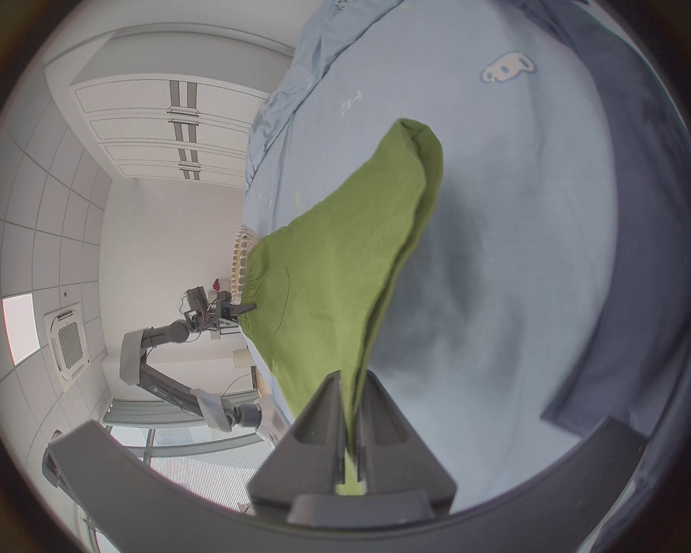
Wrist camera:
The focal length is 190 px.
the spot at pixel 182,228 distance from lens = 93.5 in
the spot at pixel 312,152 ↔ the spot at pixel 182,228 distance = 131.0 in
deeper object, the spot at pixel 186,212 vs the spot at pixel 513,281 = the spot at pixel 186,212
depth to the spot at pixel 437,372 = 5.2 in
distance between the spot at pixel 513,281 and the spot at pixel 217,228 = 139.1 in
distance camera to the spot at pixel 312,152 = 12.7 in
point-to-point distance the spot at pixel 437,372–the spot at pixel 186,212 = 137.4 in
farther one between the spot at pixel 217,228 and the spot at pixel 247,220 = the spot at pixel 217,228
